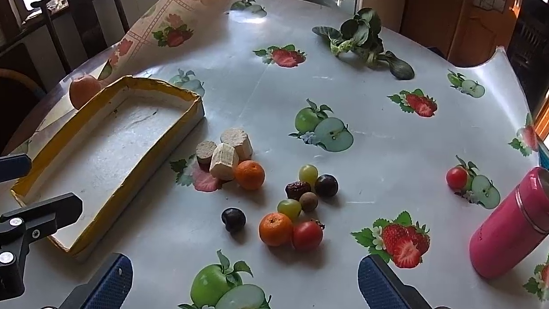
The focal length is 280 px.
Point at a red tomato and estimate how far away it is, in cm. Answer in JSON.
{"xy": [307, 236], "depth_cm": 26.3}
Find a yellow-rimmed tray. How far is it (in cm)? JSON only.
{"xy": [121, 136], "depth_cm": 41.8}
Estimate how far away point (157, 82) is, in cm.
43.5
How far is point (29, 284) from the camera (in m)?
0.261
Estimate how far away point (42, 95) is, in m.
1.115
